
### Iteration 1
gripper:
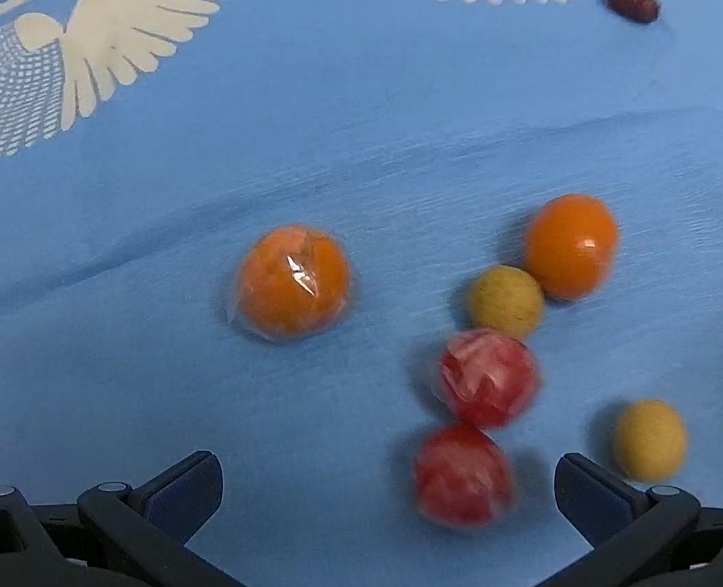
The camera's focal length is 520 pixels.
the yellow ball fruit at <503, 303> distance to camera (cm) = 16.2
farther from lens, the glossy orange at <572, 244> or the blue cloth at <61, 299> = blue cloth
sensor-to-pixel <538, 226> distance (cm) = 16.9
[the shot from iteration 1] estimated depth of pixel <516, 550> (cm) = 14.1

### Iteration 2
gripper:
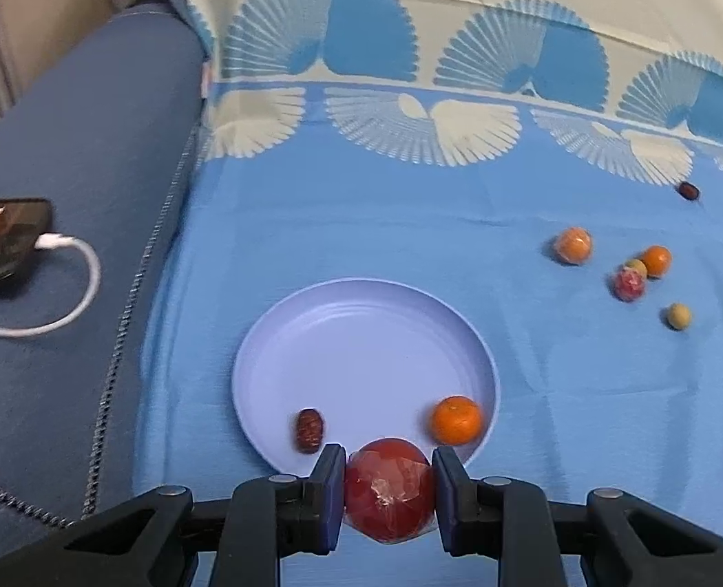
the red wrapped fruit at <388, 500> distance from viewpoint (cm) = 12.2
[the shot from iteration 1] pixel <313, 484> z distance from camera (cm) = 15.7
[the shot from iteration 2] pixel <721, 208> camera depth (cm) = 59.8
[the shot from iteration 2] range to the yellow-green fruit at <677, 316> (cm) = 44.4
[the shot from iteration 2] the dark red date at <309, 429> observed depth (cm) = 34.9
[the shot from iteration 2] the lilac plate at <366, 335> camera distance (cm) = 42.5
